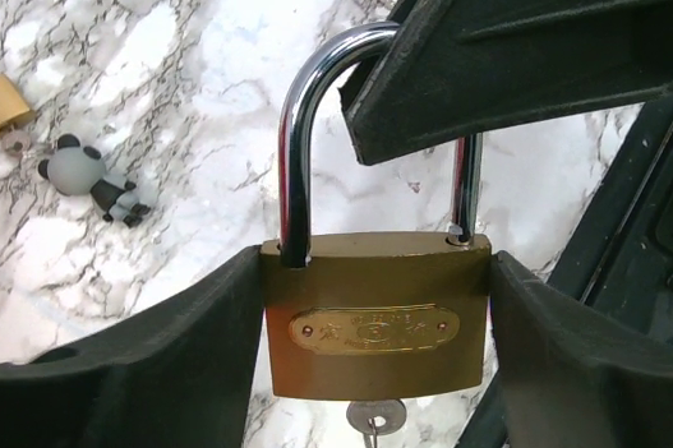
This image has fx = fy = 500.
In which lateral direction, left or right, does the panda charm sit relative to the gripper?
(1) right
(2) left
2
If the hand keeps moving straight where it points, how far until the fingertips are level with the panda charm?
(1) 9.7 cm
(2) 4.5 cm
1
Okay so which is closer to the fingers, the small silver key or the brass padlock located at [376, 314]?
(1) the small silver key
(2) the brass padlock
2
